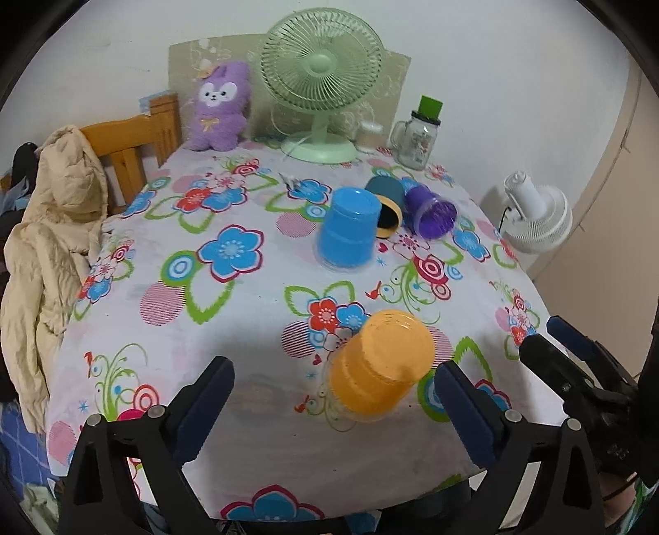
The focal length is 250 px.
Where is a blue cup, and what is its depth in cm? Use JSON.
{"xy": [346, 240], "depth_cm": 26.4}
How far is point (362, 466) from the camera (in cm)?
16.6
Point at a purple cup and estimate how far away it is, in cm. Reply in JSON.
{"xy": [433, 216], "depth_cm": 37.0}
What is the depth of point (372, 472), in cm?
16.4
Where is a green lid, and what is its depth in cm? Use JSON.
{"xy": [428, 106], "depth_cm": 42.7}
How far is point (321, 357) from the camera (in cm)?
22.5
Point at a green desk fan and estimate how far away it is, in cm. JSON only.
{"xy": [303, 77], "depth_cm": 30.6}
